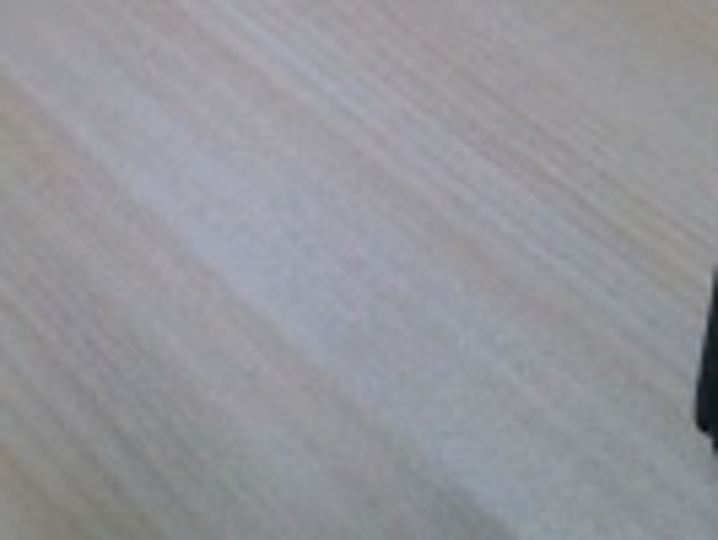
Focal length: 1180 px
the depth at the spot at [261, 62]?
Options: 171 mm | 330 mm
171 mm
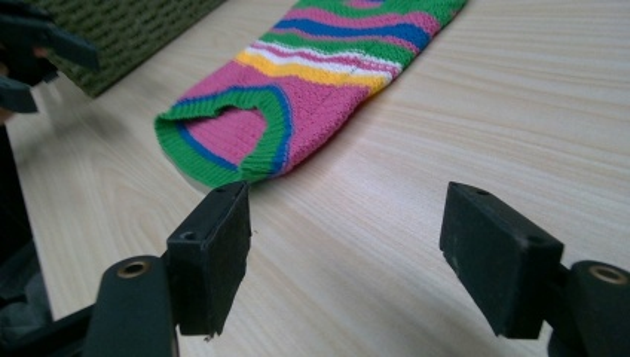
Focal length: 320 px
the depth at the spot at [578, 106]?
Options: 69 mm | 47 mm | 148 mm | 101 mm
148 mm
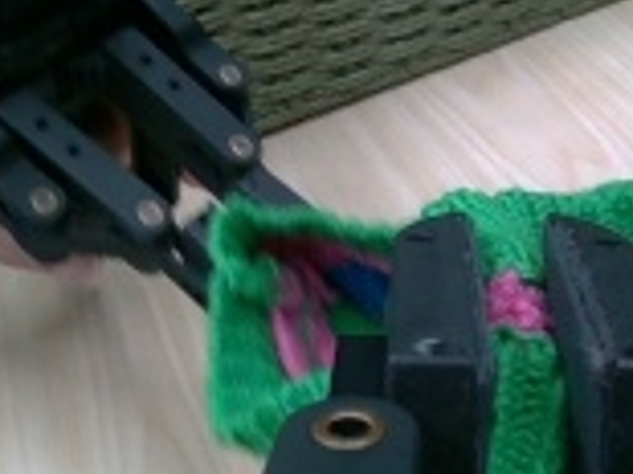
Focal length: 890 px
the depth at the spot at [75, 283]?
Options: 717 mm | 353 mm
353 mm
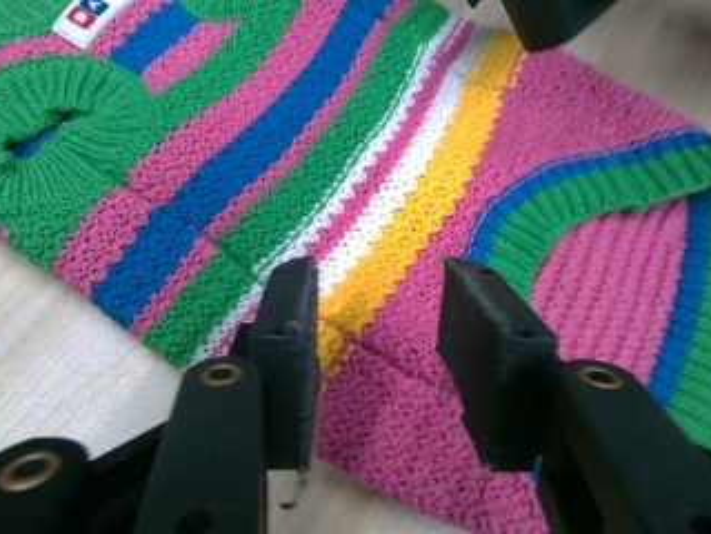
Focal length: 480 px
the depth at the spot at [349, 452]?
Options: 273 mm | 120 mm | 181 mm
120 mm
